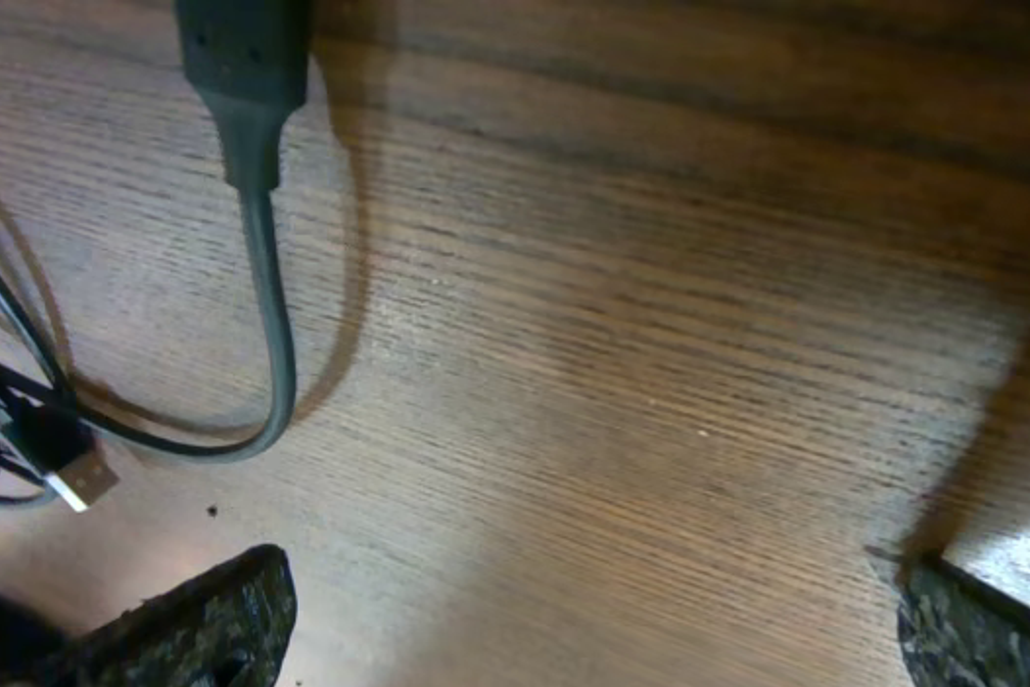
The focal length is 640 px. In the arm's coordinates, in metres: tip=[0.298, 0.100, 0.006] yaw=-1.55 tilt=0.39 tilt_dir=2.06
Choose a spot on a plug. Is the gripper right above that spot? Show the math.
Plug: at (245, 38)
Going straight down, the gripper lands at: (640, 496)
Offset right in the picture ≈ -0.049 m
Offset up in the picture ≈ 0.070 m
Picture right, in the arm's axes = (cos(yaw), sin(yaw)) = (cos(-1.55), sin(-1.55)) = (0.021, -1.000)
Picture up, in the arm's axes = (-sin(yaw), cos(yaw)) = (1.000, 0.021)
Move = offset right × picture right + offset up × picture up = -0.049 × (0.021, -1.000) + 0.070 × (1.000, 0.021) = (0.069, 0.050) m
New position = tip + move = (0.298, 0.100) + (0.069, 0.050) = (0.367, 0.150) m
Length of the move = √(0.069² + 0.050²) = 0.085 m
Lined up (within 0.02 m)? 0.085 ≥ 0.02, so no
